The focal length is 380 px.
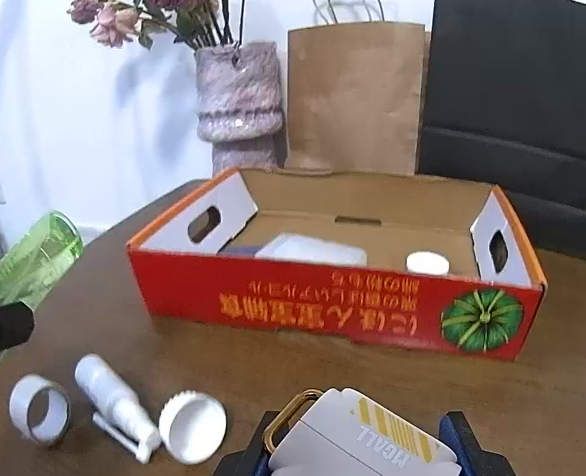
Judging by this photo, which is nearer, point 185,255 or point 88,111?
point 185,255

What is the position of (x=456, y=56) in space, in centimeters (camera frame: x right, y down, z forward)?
(17.1, -21.8, 37.2)

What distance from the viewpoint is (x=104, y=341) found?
30.2cm

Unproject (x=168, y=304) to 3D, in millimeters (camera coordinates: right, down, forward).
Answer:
(-109, 53, 314)

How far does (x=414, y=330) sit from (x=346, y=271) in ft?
0.217

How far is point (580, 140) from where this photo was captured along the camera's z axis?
332 mm

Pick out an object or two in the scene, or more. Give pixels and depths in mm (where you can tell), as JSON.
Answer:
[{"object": "tape ring", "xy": [41, 409]}, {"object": "white lid", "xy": [427, 263]}, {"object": "white spray bottle", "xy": [117, 407], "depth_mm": 205}, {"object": "white container", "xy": [315, 251]}, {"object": "box", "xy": [309, 308], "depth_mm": 268}, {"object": "white MCALL card pack", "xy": [364, 469], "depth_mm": 74}]

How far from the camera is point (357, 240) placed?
0.424 meters

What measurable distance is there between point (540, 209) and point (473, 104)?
0.488ft

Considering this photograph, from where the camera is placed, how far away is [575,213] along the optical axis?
1.188 feet

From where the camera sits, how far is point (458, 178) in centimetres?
42.2

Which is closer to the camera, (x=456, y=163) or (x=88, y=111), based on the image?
(x=456, y=163)

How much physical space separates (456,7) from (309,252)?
32.7 centimetres

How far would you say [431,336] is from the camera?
0.812 ft

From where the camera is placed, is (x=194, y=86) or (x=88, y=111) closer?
(x=194, y=86)

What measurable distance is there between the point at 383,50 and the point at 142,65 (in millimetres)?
499

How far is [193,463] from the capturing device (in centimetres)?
18.9

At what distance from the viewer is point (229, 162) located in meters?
0.561
